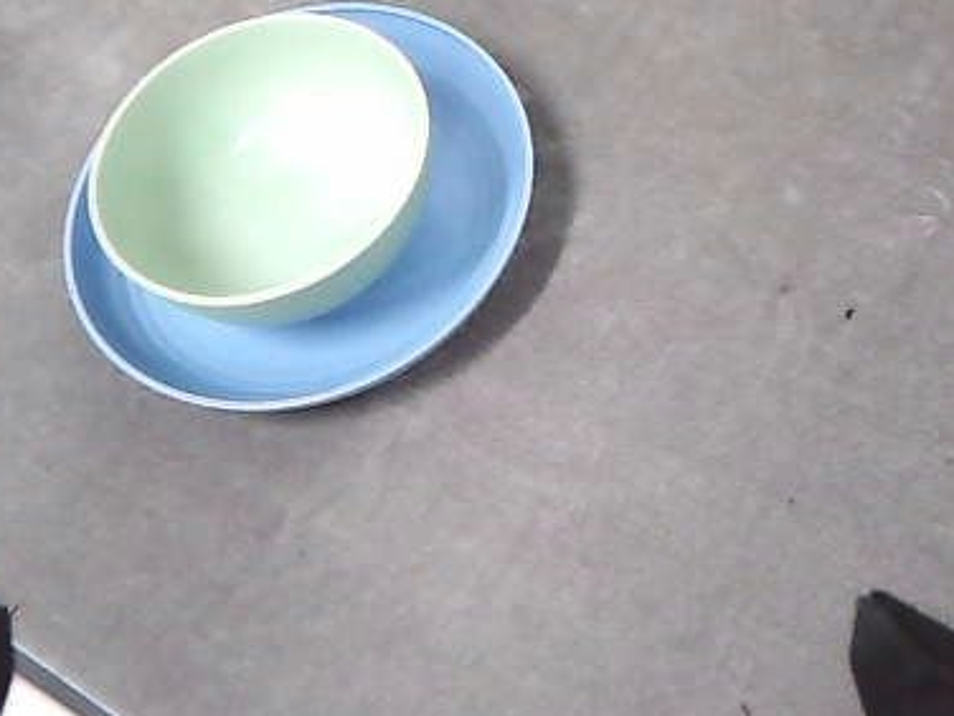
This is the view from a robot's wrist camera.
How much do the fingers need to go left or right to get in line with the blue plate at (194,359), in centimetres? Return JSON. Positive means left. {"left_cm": 9.6}
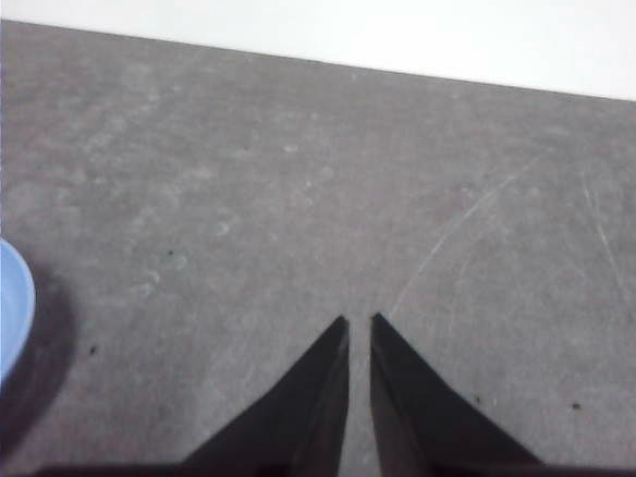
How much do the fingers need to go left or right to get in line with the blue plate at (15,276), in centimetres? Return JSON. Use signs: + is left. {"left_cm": 17.3}
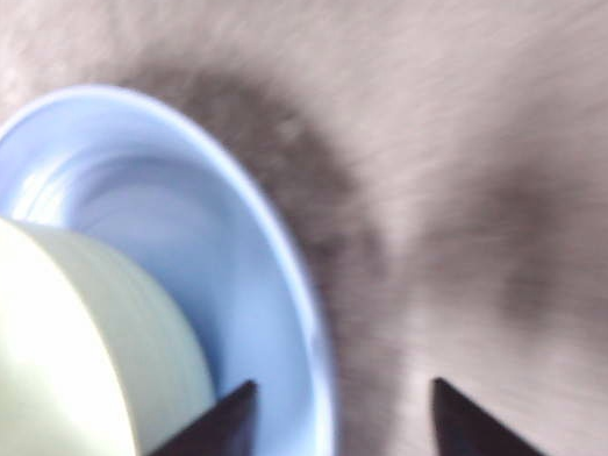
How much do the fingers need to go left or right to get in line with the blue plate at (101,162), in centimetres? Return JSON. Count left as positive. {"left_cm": 9.1}
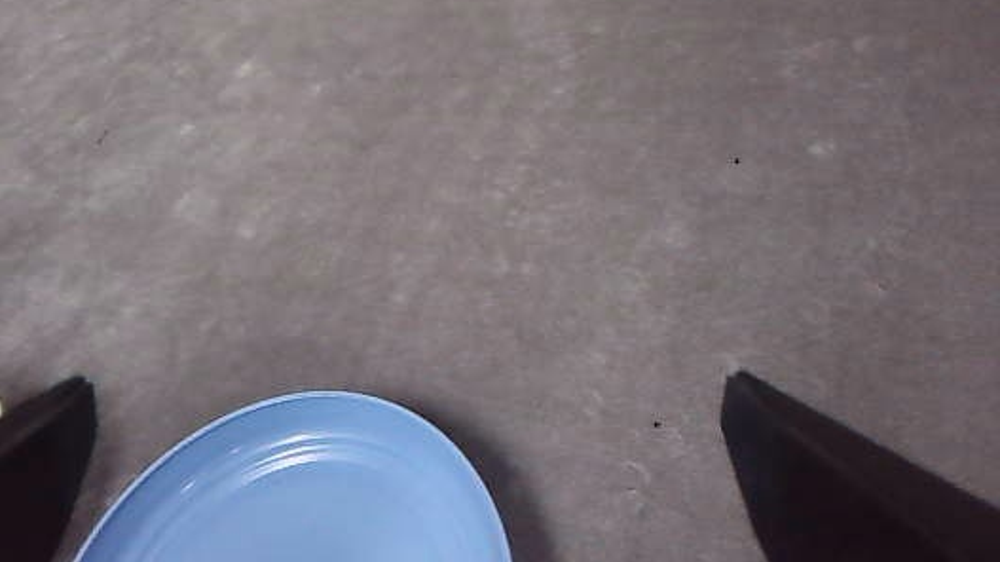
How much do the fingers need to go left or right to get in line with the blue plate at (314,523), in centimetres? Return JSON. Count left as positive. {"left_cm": 4.2}
